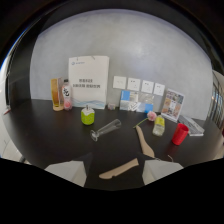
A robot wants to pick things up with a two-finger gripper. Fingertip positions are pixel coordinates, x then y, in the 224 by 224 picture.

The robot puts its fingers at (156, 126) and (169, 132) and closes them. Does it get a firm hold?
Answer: No

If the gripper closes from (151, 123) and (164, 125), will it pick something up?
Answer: Yes

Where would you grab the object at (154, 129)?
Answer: [[151, 122], [165, 127]]

